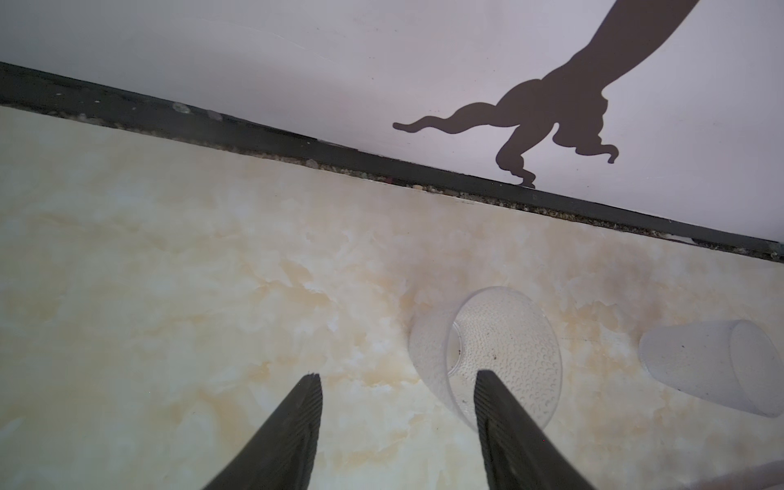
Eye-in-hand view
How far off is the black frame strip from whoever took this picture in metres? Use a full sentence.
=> The black frame strip sits 0.231 meters from the camera.
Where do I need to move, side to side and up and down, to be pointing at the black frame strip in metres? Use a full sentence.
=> To point right at the black frame strip, I need to shift 0.233 meters to the left and 0.071 meters up.
